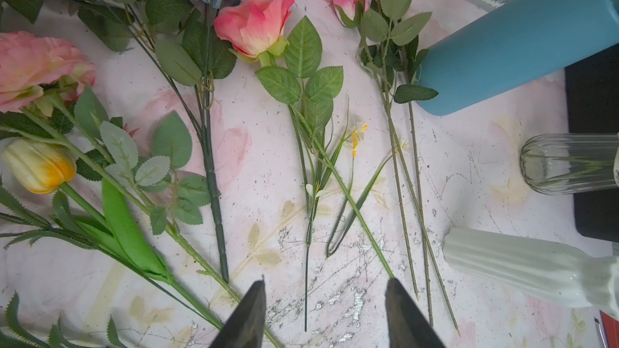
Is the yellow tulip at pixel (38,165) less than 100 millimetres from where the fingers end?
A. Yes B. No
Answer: B
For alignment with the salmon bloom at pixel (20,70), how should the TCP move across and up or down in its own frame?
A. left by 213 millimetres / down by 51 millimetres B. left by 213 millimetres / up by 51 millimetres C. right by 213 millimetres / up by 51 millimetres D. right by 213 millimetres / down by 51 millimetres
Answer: B
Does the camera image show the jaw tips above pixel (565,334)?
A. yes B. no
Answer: A
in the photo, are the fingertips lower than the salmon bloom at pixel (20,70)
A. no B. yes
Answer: B
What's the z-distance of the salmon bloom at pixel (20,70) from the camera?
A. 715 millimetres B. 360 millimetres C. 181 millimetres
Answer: C
